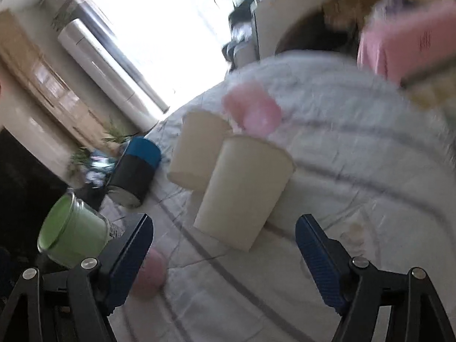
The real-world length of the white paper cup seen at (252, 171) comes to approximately 8.8 cm.
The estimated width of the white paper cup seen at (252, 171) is 5.9 cm.
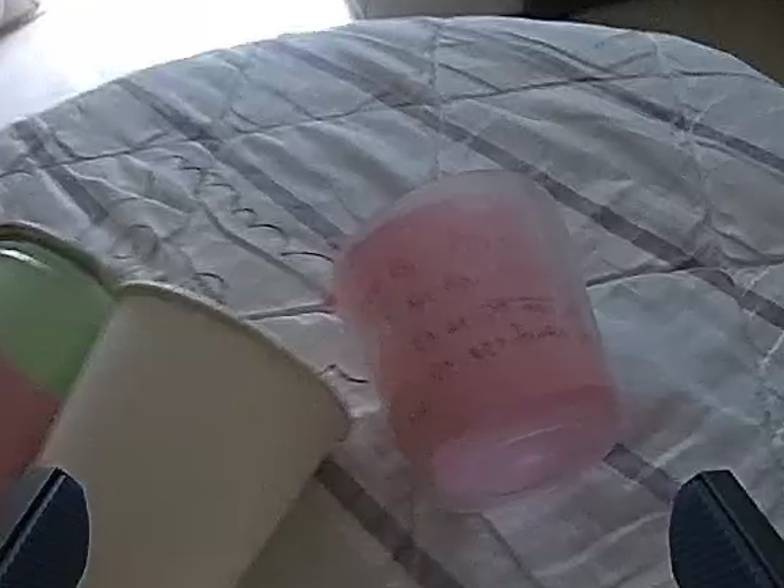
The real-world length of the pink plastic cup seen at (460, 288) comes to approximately 8.1 cm.
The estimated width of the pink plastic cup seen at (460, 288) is 5.5 cm.
